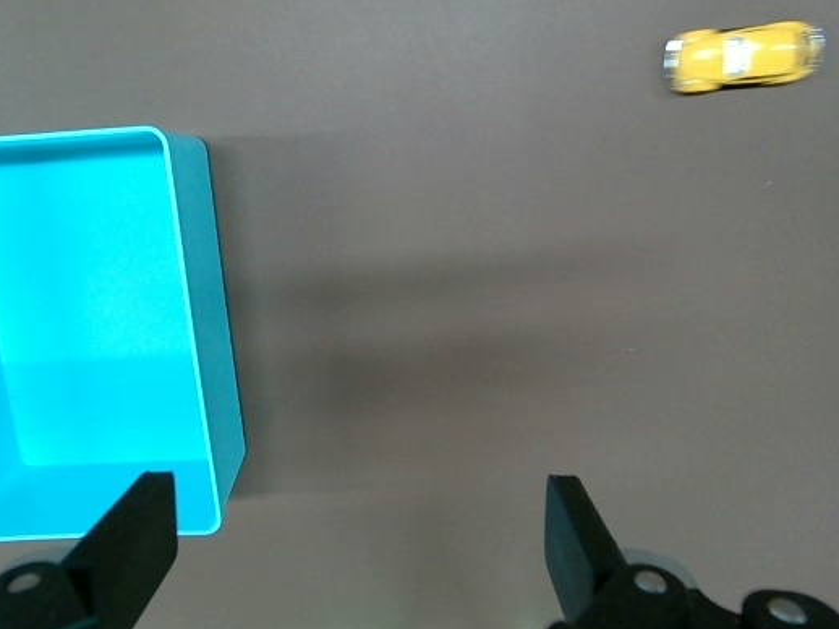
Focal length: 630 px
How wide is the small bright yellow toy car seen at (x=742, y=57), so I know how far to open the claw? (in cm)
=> About 4.4 centimeters.
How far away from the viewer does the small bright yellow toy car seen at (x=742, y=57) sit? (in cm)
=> 49.5 centimeters or so.
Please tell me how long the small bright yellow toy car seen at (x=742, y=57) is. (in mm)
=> Estimated 128 millimeters.
